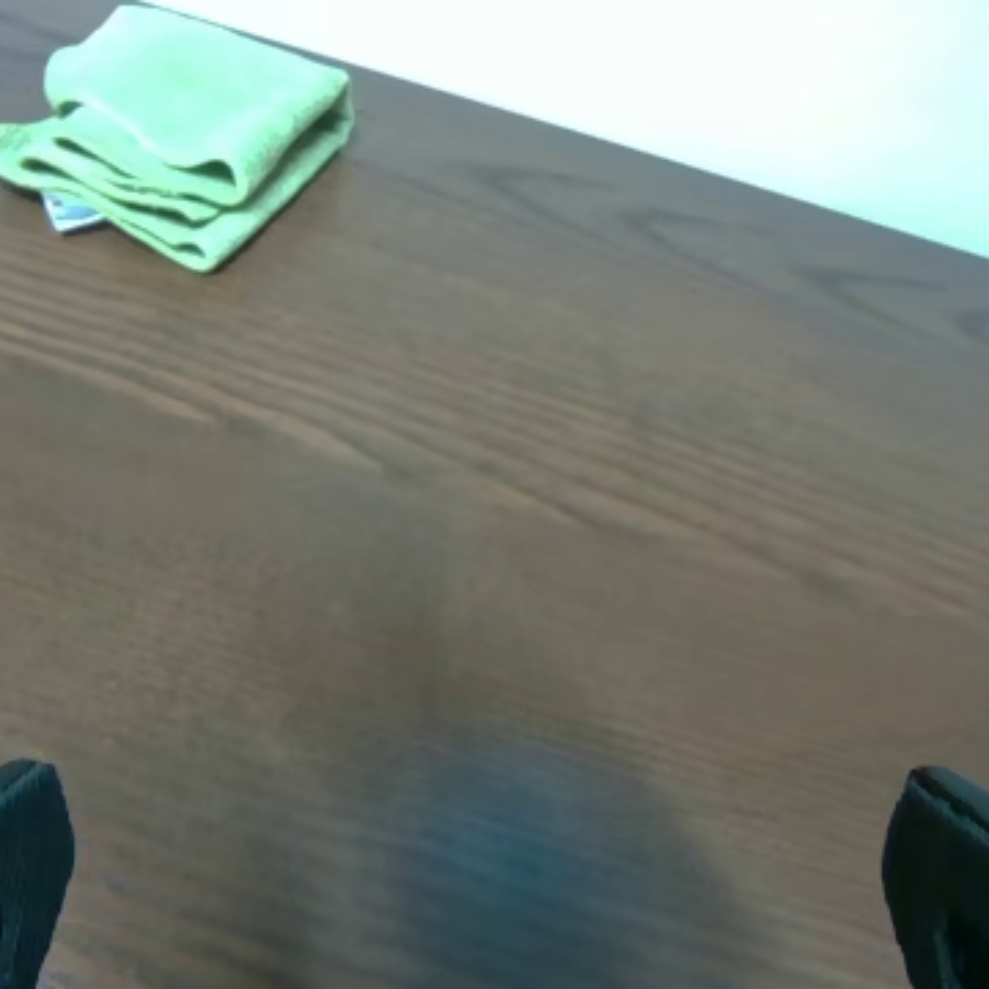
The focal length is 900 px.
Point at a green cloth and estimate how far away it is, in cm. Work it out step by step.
Pixel: (199, 124)
Edges: (47, 67), (303, 186)
Size in pixels = sqrt((303 - 47)^2 + (186 - 67)^2) = 282 px
Actual size: about 12.5 cm
Depth = focal length * actual size / size in pixels = 900 * 12.5 / 282 = 39.9 cm
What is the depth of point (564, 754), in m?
0.258
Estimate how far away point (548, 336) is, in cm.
40.1
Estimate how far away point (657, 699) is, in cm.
27.9
